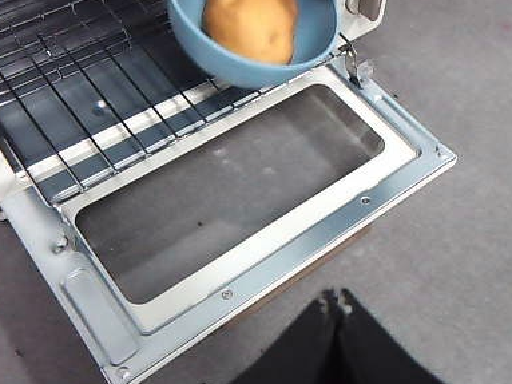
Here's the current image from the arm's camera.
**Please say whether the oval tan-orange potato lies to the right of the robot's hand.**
nope

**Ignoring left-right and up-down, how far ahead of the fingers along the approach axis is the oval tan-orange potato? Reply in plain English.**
Approximately 32.0 cm.

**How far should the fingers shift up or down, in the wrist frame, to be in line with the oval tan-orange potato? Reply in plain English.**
Go 4.0 cm up.

